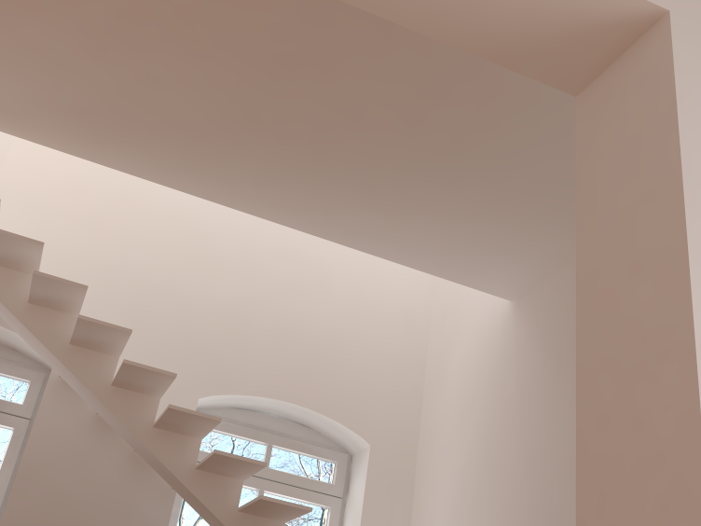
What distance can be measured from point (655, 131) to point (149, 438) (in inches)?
132

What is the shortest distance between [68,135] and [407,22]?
7.83ft

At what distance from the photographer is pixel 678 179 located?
244 cm

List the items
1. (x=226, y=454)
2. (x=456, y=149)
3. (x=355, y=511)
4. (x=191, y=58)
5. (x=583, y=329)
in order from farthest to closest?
(x=355, y=511)
(x=226, y=454)
(x=456, y=149)
(x=191, y=58)
(x=583, y=329)

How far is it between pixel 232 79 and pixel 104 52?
62 centimetres

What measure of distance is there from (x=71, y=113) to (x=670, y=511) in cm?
351

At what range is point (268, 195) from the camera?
4788 millimetres

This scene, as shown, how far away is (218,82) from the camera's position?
13.0 ft

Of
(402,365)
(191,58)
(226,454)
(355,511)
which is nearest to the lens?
(191,58)

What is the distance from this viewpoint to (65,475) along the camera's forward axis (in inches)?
202

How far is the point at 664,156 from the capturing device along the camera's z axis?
2.53 metres

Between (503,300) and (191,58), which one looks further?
(503,300)

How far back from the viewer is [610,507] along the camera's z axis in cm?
228

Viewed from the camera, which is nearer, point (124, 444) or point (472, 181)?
point (472, 181)

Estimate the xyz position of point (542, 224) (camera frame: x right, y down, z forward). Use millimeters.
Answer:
(1071, -217, 4671)

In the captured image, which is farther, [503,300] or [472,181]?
[503,300]

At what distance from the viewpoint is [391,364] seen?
639 centimetres

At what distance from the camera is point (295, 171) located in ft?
14.9

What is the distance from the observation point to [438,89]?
12.5 ft

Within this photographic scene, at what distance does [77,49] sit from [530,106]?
2158 millimetres

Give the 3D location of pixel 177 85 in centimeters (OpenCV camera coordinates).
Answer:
(-85, -87, 403)

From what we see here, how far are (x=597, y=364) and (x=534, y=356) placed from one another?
2564mm

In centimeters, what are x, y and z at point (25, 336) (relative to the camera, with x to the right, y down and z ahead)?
(-193, 44, 486)
